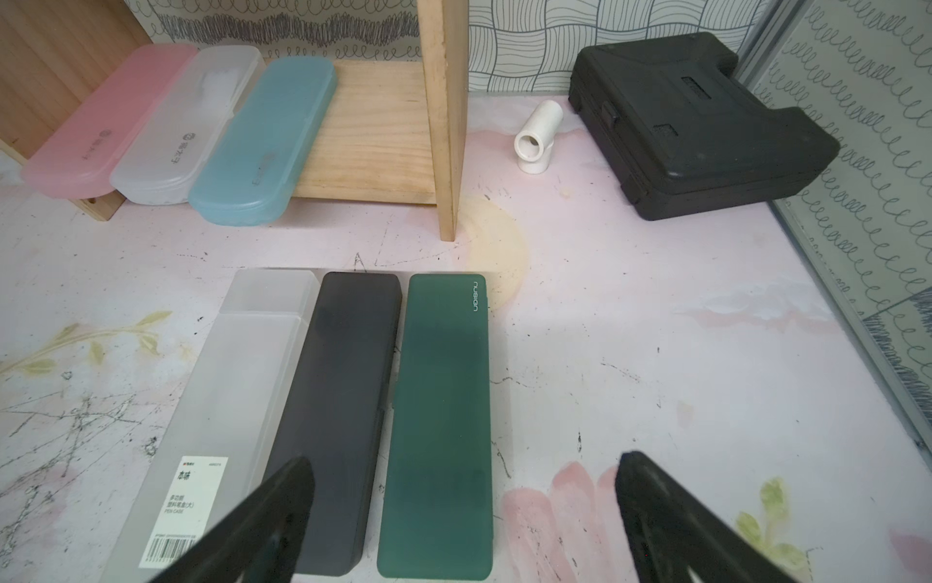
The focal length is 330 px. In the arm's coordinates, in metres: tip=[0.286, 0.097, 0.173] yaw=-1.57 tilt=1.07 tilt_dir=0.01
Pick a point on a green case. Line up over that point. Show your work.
Green case: at (435, 539)
Spot straight below the gripper: (465, 503)
Gap right in the image ~ -0.018 m
Gap up in the image ~ -0.018 m
Image right, in the arm's axes = (cos(yaw), sin(yaw)) = (cos(-1.57), sin(-1.57)) = (0.001, -1.000)
Image up, in the arm's axes = (-sin(yaw), cos(yaw)) = (1.000, 0.001)
Move = gap right * image right + gap up * image up = -0.018 * (0.001, -1.000) + (-0.018) * (1.000, 0.001) = (-0.018, 0.018) m
Goal = tip + move = (0.286, 0.097) + (-0.018, 0.018) = (0.268, 0.115) m
Distance to move = sqrt((-0.018)**2 + 0.018**2) = 0.025 m
Lined up before the move (within 0.02 m)? 0.025 >= 0.02, so no
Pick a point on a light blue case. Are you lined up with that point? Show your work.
Light blue case: at (241, 191)
Spot straight below the gripper: (465, 503)
Gap right in the image ~ -0.181 m
Gap up in the image ~ 0.195 m
Image right, in the arm's axes = (cos(yaw), sin(yaw)) = (cos(-1.57), sin(-1.57)) = (0.001, -1.000)
Image up, in the arm's axes = (-sin(yaw), cos(yaw)) = (1.000, 0.001)
Move = gap right * image right + gap up * image up = -0.181 * (0.001, -1.000) + 0.195 * (1.000, 0.001) = (0.195, 0.181) m
Goal = tip + move = (0.286, 0.097) + (0.195, 0.181) = (0.481, 0.278) m
Distance to move = sqrt(0.195**2 + 0.181**2) = 0.266 m
Lined up (within 0.02 m)? 0.266 >= 0.02, so no
